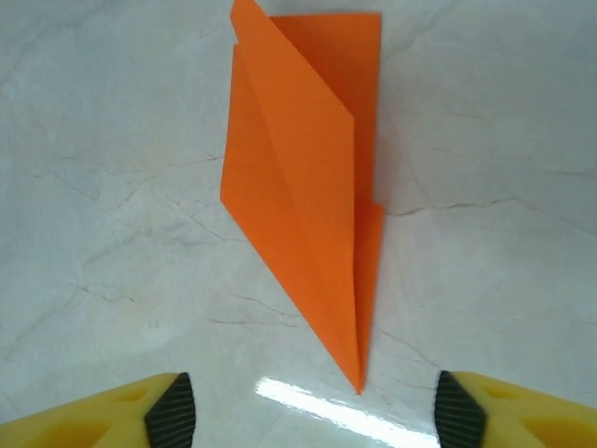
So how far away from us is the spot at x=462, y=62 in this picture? I'd estimate 7.6in.
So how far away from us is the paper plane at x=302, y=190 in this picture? I'd estimate 8.0in.
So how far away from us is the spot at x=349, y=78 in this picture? I'd estimate 8.6in.
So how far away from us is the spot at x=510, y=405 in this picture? I'd estimate 2.8in.
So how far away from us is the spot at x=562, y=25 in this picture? I'd estimate 6.9in.
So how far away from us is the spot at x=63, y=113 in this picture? I'd estimate 13.3in.
